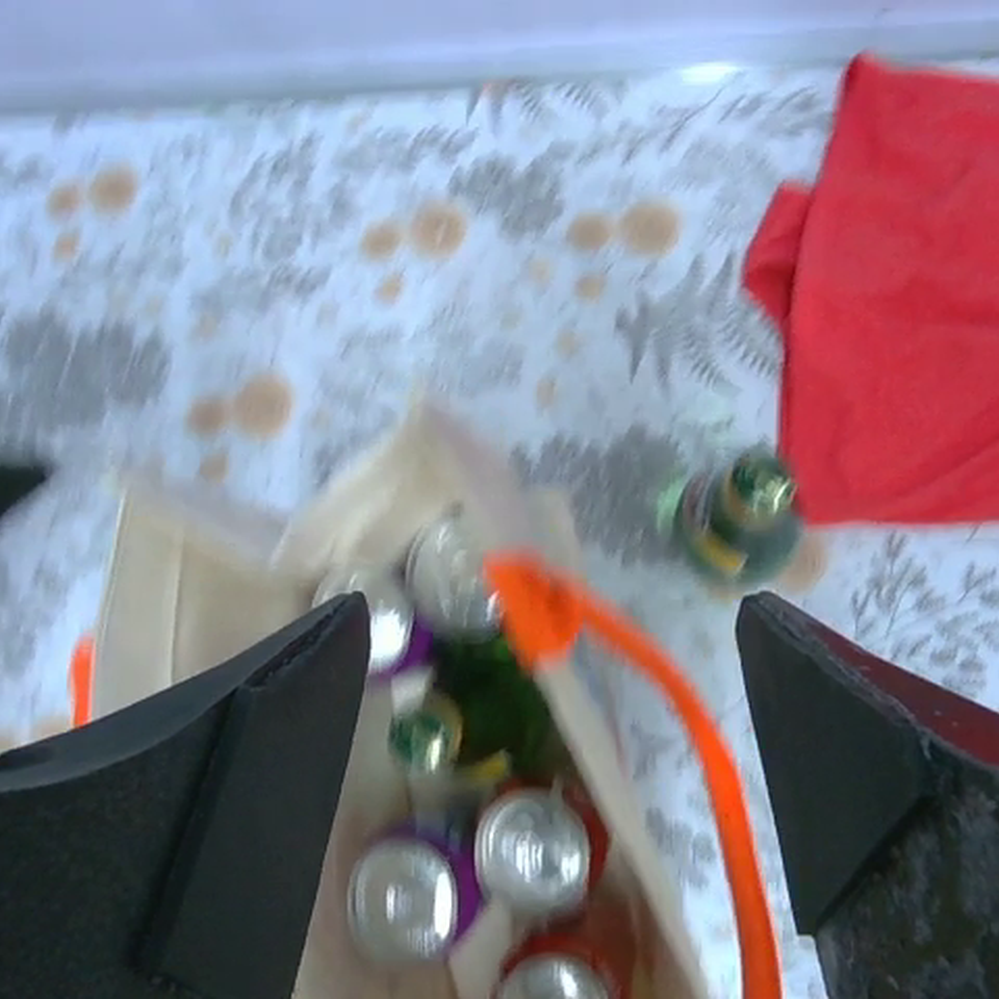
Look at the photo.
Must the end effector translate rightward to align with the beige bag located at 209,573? No
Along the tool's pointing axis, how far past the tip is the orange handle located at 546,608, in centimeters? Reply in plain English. For the fingertips to be even with the orange handle located at 546,608, the arm must advance 6.0 cm.
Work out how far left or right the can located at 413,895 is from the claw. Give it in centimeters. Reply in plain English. Seen from the wrist camera, the can located at 413,895 is offset from the fingertips by 6.6 cm left.
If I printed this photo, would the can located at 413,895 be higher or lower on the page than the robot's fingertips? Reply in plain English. In the photo, the can located at 413,895 appears lower than the robot's fingertips.
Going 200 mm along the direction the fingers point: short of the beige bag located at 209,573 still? No
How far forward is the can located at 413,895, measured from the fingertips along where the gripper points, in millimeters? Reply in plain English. Along the gripper's pointing direction, the can located at 413,895 lies ahead of the fingertips by 22 mm.
